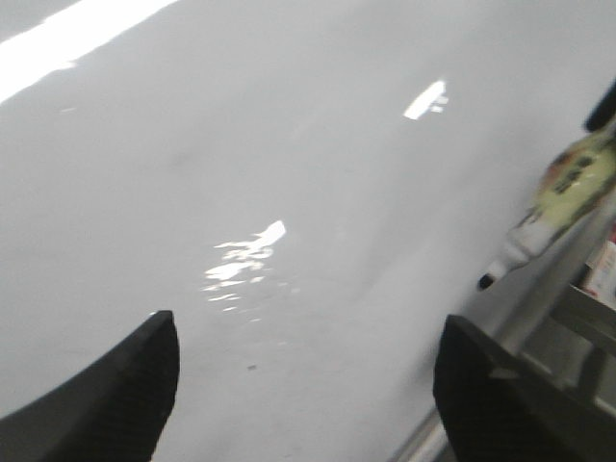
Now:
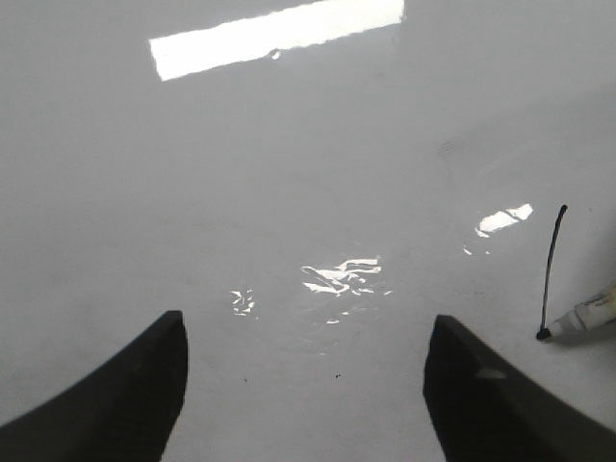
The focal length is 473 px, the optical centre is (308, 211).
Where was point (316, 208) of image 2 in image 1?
[35, 283]
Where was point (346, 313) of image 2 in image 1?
hidden
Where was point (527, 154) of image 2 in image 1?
[268, 136]
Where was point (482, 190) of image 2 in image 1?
[231, 190]
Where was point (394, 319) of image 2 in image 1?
hidden
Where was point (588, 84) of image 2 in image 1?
[310, 42]
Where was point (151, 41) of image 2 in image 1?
out of view
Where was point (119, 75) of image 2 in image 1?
out of view
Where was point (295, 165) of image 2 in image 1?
out of view
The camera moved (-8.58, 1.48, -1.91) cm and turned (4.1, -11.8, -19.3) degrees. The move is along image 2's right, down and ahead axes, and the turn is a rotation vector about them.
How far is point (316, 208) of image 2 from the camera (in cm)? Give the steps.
Same point in image 1: (35, 283)
Lens distortion: small
With the camera's turn undone = (35, 283) rotated by (-4.1, 11.8, 19.3) degrees = (137, 238)
Disparity in x = 137 − 316 = -179 px
Pixels from centre = 137 − 308 = -171 px
Depth = (focal length × move right − pixels from centre × move ahead) / disparity = (473 × (-8.58) − (-171) × (-1.91)) / (-179) = (-4058.34 − 326.61) / (-179) = -4384.95 / (-179) = 24.5 cm
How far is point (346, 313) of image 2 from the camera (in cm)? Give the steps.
Same point in image 1: hidden, so can't triangulate
Depth by eye ≈ 24.6 cm
